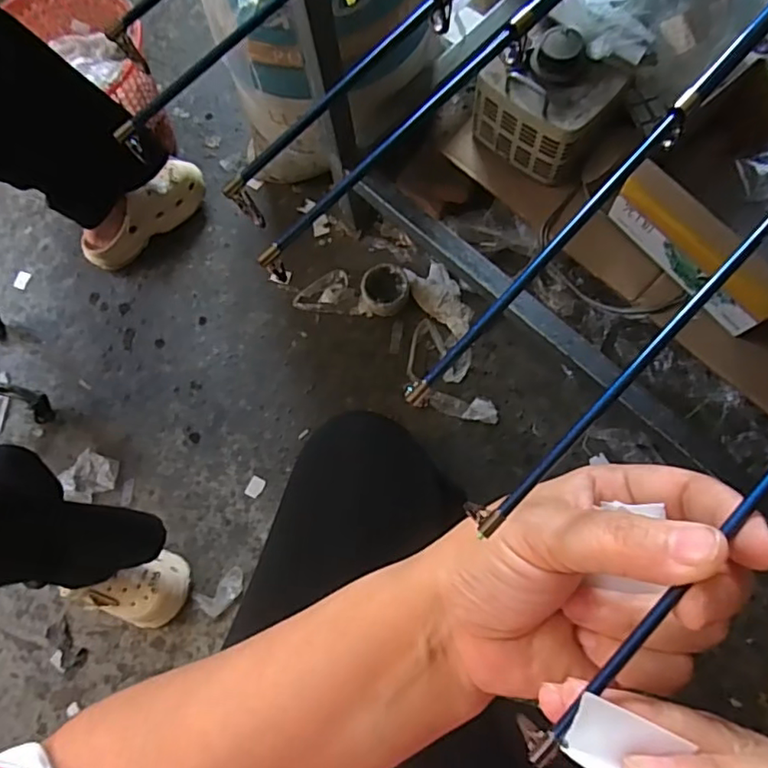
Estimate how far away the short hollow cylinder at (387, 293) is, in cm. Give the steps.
Edges: (384, 263), (384, 317)
Actual size ~ 9.8 cm
Apparent size = 317 - 263 = 54 px
Focal length ~ 580 px
Depth = focal length * actual size / apparent size = 580 * 9.8 / 54 = 105.3 cm
